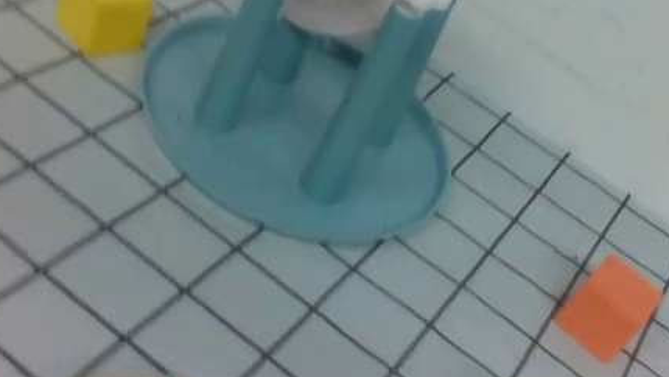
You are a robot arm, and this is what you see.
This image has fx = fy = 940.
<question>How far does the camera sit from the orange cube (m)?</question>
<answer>0.483</answer>
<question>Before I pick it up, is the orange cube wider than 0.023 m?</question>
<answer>Yes</answer>
